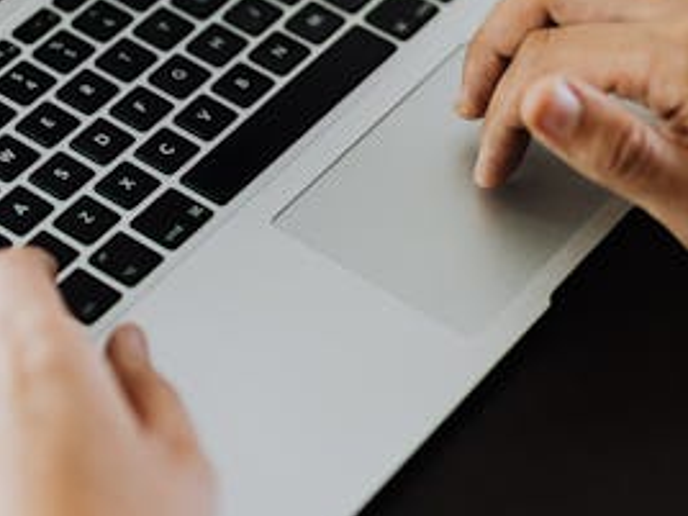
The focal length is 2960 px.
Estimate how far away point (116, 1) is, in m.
1.08
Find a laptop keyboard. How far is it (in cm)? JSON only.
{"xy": [186, 55], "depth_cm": 105.7}
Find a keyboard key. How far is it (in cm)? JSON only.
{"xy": [288, 114], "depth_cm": 103.5}
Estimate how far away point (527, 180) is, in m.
1.00
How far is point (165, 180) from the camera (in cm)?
101.0
